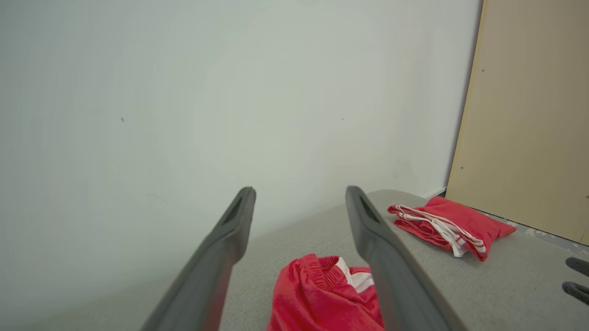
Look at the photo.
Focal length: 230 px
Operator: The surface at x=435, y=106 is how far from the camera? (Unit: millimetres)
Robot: 1079
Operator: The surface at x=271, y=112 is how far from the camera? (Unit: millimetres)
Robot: 591
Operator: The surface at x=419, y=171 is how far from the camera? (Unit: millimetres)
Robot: 1135
